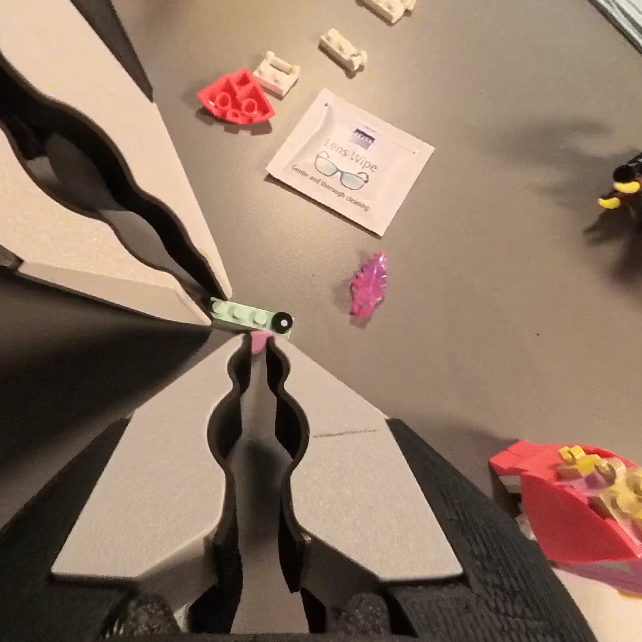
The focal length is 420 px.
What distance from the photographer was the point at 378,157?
195 mm

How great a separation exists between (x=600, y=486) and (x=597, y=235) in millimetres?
116

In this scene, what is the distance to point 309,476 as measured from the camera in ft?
0.258

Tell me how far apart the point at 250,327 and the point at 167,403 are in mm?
65

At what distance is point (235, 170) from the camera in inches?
7.21

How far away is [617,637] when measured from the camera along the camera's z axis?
0.460ft

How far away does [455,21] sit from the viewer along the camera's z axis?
23.4cm

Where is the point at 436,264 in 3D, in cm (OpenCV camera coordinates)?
(4.4, -2.0, 18.2)

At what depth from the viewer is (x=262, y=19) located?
21.6 cm

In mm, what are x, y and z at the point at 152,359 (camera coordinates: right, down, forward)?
(-63, 15, 147)

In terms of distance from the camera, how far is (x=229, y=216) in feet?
0.572

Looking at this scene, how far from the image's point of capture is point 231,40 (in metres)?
0.208

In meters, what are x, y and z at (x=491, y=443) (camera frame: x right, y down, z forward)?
(0.059, 0.046, 0.158)

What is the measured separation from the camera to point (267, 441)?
14.4cm
